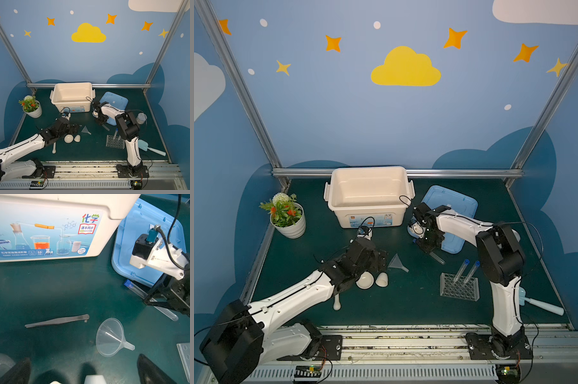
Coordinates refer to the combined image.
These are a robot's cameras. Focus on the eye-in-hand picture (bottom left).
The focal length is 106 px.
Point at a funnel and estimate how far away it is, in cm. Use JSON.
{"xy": [111, 337], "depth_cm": 21.6}
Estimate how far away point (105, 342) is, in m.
0.210
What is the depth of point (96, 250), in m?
0.244
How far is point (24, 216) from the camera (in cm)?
13.7
